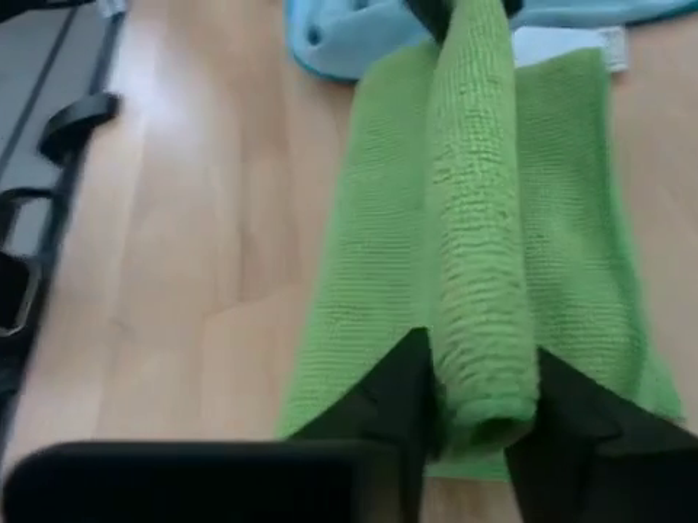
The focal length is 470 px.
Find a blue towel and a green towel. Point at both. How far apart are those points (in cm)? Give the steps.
Blue towel: at (343, 31), depth ≈ 23.5 cm
Green towel: at (476, 253), depth ≈ 8.8 cm
Gap across the image ≈ 12.4 cm
Depth gap = 23.5 − 8.8 = 14.7 cm
Total distance = √(gap across the image² + depth gap²) = √(12.4² + 14.7²) = 19.2 cm
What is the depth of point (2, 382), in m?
0.21
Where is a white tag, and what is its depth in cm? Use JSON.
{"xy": [541, 42], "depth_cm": 22.0}
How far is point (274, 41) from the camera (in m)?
0.30
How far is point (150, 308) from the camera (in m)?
0.21
